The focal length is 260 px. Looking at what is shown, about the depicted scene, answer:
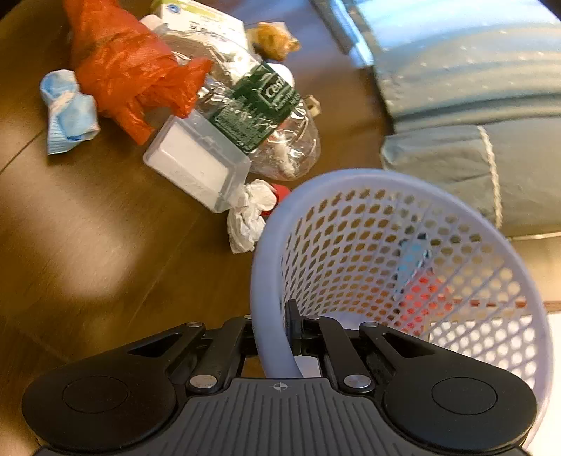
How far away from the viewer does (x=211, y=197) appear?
199mm

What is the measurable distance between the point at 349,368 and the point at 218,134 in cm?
19.5

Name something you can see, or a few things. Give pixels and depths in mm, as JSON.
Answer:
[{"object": "orange bag", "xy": [130, 70], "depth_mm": 113}, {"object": "blue wrapper", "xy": [66, 109], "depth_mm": 101}]

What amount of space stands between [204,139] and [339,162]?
273mm

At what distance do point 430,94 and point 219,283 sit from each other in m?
0.937

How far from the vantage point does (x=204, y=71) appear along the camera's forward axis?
0.435 feet

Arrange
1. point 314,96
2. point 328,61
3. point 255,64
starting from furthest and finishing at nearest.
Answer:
1. point 328,61
2. point 314,96
3. point 255,64

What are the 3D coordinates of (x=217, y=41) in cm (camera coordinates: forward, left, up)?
(21.3, 5.9, 22.7)

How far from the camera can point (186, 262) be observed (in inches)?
7.15

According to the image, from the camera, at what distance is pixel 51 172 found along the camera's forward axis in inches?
4.31

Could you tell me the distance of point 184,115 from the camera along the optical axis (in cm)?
13.5

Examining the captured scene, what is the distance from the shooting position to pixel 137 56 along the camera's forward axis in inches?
4.47

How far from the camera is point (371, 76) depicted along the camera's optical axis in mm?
742

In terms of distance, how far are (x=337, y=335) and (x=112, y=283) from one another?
0.130m

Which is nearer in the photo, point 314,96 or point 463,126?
point 314,96

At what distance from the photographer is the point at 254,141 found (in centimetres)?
20.7

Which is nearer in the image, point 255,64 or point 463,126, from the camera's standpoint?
point 255,64

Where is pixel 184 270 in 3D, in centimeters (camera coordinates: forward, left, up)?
(18.0, 6.2, -1.2)
